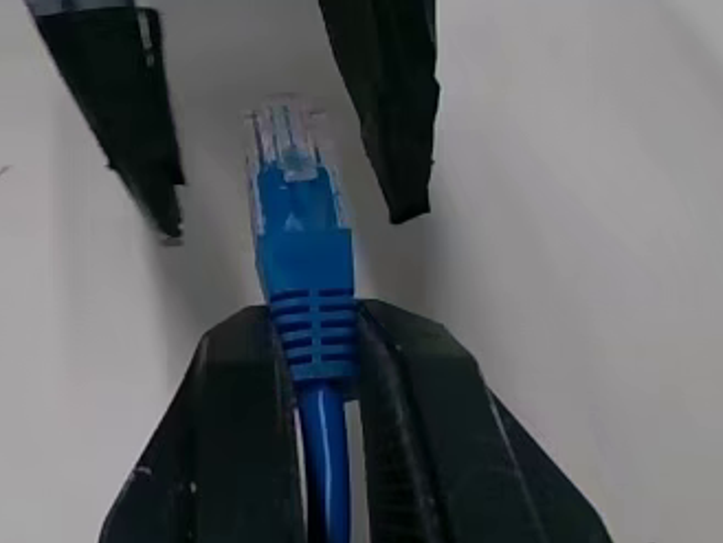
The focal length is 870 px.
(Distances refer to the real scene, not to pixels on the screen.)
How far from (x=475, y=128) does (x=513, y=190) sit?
0.062ft

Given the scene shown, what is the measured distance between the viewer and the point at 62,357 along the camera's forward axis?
16.9cm

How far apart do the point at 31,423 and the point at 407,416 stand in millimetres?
111

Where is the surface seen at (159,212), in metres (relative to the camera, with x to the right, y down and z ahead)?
(-0.030, -0.009, 0.127)

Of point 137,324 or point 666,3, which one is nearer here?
point 137,324

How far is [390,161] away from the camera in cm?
13.6

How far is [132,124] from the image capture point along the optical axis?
4.62 inches

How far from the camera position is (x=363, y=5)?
0.420ft

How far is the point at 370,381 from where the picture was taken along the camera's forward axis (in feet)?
0.288

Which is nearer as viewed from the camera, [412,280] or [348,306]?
[348,306]

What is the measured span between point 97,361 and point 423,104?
0.085m

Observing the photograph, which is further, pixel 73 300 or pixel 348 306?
pixel 73 300

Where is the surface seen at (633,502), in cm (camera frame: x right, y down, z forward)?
(4.8, 4.1, 16.5)

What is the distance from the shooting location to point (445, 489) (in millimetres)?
68

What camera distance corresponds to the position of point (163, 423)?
2.99 inches

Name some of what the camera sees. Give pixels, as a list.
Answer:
- blue ethernet cable (304, 242)

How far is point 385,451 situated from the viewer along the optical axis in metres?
0.080

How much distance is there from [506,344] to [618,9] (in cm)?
10.7
